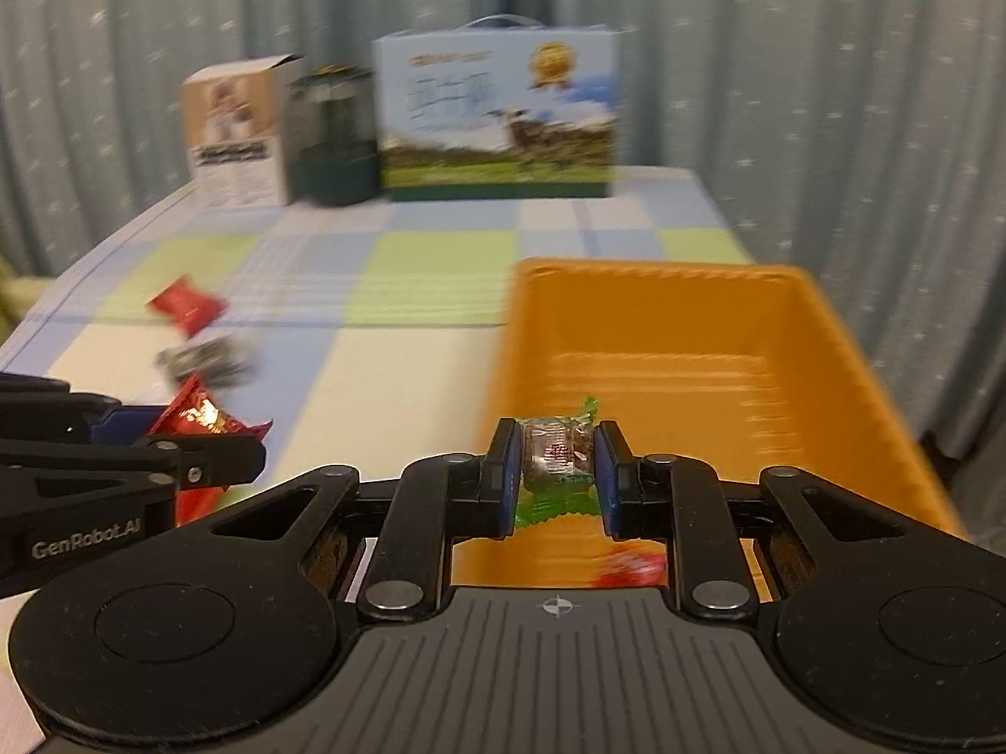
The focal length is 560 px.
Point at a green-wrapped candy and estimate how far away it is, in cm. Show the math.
Location: (556, 456)
Edges: (554, 417), (556, 518)
Apparent size = sqrt((556 - 554)^2 + (518 - 417)^2) = 101 px
True size: about 2.5 cm
Depth = focal length * true size / apparent size = 560 * 2.5 / 101 = 13.9 cm
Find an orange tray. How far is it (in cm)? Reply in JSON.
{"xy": [818, 322], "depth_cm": 33.7}
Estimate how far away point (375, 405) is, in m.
0.36
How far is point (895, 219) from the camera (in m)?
0.96
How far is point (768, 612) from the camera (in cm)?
5.4
